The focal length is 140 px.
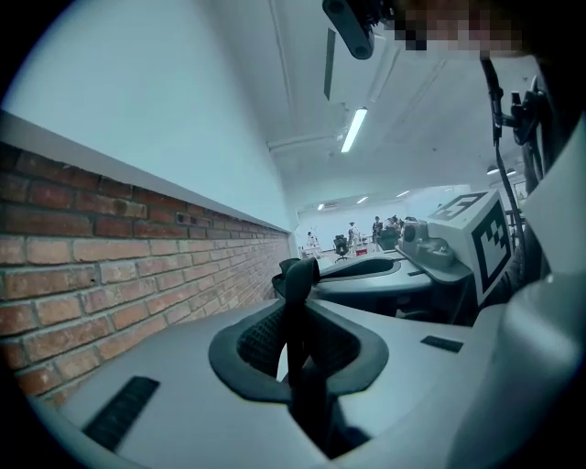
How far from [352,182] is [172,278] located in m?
3.984

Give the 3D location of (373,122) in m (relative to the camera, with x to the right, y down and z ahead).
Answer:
(1.695, -2.302, 2.243)

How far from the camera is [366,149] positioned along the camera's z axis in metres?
3.255

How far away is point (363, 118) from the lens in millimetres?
1639

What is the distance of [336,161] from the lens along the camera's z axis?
3.489 meters

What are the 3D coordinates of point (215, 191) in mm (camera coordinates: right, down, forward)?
(-333, -167, 539)

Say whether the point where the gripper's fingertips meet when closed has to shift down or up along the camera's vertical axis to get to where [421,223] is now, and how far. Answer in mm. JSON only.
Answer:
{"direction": "up", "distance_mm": 60}

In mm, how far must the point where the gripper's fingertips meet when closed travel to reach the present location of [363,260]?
81

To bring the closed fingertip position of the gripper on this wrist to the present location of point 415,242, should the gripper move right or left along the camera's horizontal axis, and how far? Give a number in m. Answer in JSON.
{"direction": "right", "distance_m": 0.118}

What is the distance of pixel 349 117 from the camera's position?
1644mm

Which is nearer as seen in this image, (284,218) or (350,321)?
(350,321)

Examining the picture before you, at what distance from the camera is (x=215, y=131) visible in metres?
0.556

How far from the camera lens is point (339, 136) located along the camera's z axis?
2.030 metres

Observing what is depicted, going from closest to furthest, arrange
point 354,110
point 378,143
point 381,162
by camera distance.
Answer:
1. point 354,110
2. point 378,143
3. point 381,162

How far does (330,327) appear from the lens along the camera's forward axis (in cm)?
7.0

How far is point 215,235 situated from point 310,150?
295.9cm

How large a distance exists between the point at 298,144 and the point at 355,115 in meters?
1.013

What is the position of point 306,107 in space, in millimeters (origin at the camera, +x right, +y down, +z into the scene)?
(207, -1937, 1747)

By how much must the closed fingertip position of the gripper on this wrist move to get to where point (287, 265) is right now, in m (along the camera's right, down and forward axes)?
(-0.067, 0.287, 1.231)

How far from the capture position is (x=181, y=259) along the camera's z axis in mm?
450

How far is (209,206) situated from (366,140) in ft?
12.614

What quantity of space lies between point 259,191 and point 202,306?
101.0cm

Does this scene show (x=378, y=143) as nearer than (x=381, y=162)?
Yes

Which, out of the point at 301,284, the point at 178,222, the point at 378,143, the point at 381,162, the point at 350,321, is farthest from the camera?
the point at 381,162

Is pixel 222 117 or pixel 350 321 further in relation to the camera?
pixel 222 117

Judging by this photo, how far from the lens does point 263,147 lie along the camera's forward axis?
165.1cm

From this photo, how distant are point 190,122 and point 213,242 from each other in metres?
0.566
